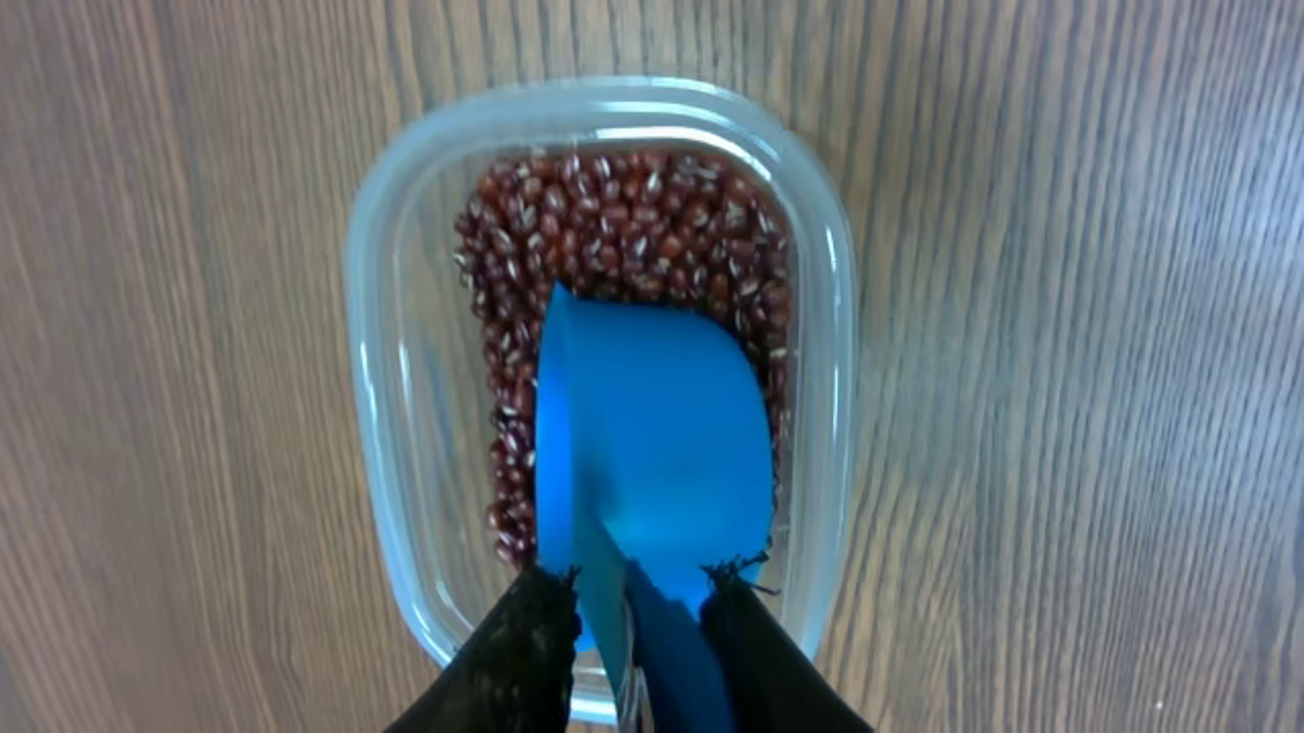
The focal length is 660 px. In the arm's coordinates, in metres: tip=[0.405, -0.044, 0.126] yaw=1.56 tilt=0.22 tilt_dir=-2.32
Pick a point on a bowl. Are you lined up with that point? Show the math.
Bowl: pixel (437, 355)
Spot straight below the gripper: (711, 358)
Offset right in the picture ≈ -0.099 m
Offset up in the picture ≈ -0.004 m
Picture right, in the arm's axes = (cos(yaw), sin(yaw)) = (cos(1.56), sin(1.56)) = (0.011, 1.000)
Picture up, in the arm's axes = (-sin(yaw), cos(yaw)) = (-1.000, 0.011)
Move = offset right · picture right + offset up · picture up = -0.099 · (0.011, 1.000) + (-0.004) · (-1.000, 0.011) = (0.003, -0.099) m
New position = tip + move = (0.405, -0.044) + (0.003, -0.099) = (0.408, -0.143) m
Length of the move = √(0.003² + (-0.099)²) = 0.099 m
Lined up (within 0.02 m)? 0.099 ≥ 0.02, so no
